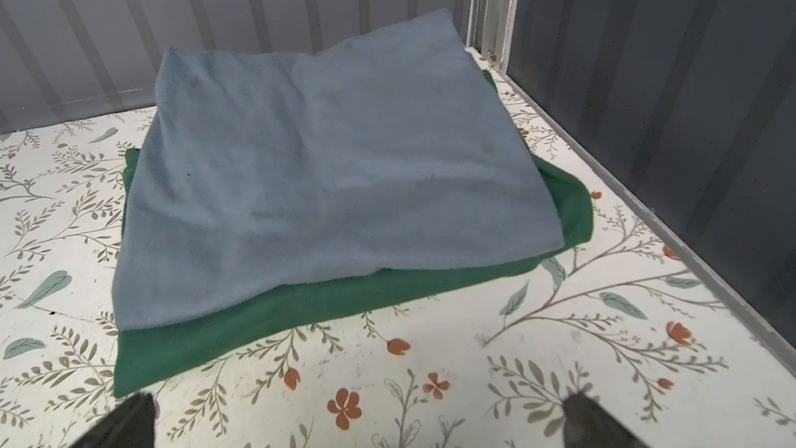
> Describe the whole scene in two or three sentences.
Two pieces of cloth lie one on top of the other on a pale surface printed with leaves and flowers. Dark grey ridged panels stand behind them and along the right side. Blurry dark shapes poke in at the bottom edge of the view.
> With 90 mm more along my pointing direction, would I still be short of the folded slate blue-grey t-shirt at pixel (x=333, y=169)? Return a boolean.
True
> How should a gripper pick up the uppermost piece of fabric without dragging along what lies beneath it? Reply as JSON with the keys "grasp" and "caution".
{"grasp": "pinch a corner or edge of the top cloth and lift it slowly", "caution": "avoid pinching the layer underneath at the same time"}
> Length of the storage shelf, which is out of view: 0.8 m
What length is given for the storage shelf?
0.8 m
